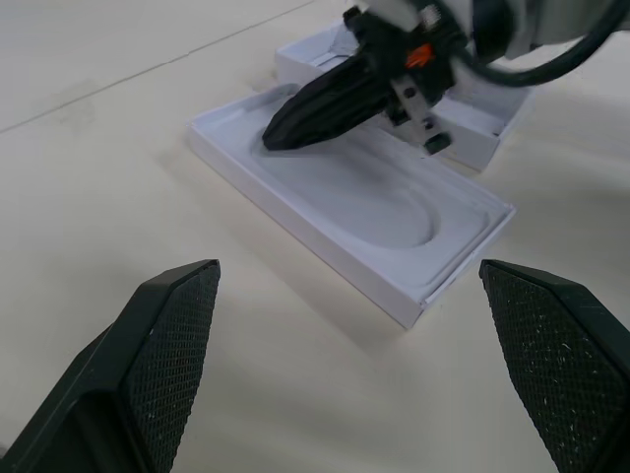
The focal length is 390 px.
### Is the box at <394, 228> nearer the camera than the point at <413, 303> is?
Nope

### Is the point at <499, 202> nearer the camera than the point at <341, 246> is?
Nope

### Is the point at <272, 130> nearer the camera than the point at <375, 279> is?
Nope

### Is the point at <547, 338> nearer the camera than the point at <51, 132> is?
Yep

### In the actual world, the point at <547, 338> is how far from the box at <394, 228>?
About 148 mm.

